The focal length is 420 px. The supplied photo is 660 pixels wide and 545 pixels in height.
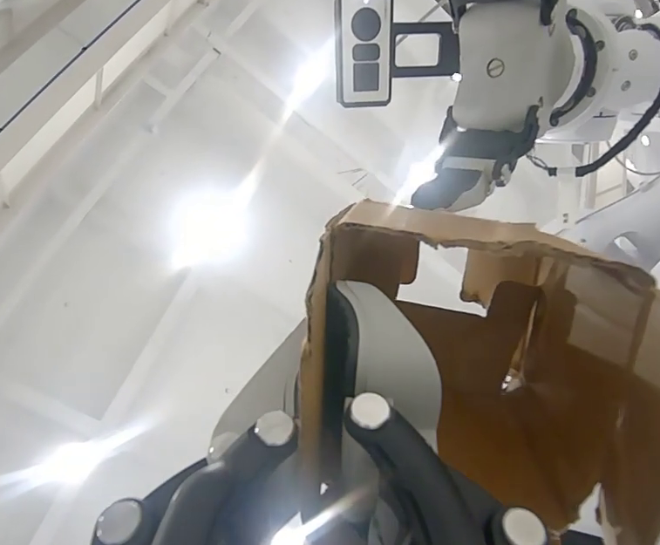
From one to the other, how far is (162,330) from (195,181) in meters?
1.446

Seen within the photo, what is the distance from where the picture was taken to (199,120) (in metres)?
4.136

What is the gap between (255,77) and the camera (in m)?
4.389

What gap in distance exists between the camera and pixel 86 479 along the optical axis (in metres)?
3.159

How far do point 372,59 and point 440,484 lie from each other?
10.43 inches

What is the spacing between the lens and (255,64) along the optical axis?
440.7cm

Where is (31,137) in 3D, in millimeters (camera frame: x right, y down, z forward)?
(-2366, -1106, 3234)

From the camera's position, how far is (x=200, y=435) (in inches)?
139.37

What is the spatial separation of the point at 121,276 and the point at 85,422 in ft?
4.238

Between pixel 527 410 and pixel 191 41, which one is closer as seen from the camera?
pixel 527 410

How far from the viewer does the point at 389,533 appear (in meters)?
0.077

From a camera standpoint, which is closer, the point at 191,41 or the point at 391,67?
the point at 391,67

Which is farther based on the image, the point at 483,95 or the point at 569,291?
the point at 483,95

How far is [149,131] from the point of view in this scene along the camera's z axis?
3.970m

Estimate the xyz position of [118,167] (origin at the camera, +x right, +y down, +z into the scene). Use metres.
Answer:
(-1.914, -0.988, 3.803)

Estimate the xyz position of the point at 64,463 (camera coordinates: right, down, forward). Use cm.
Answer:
(-215.3, 154.9, 314.0)

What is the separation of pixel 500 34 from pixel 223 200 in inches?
158.19

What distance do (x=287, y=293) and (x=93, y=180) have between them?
206.7cm

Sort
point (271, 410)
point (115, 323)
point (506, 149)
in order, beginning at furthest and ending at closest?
point (115, 323), point (506, 149), point (271, 410)

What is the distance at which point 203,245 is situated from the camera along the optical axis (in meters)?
3.901

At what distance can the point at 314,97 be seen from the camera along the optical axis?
177.90 inches

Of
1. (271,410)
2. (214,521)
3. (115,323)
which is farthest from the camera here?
(115,323)

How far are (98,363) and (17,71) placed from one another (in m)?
2.650
